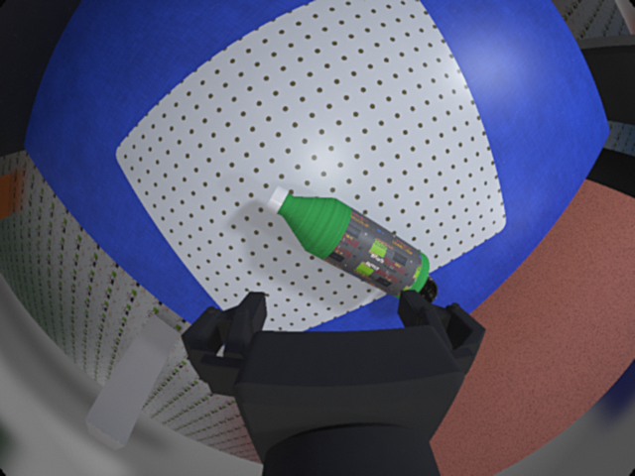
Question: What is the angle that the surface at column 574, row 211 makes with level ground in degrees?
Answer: 90

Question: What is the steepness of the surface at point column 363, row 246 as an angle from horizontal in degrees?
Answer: 21

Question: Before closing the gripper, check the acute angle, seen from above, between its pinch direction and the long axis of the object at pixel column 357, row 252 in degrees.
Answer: 31

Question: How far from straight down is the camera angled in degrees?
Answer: 23

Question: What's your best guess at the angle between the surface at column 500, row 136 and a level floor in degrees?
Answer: 0

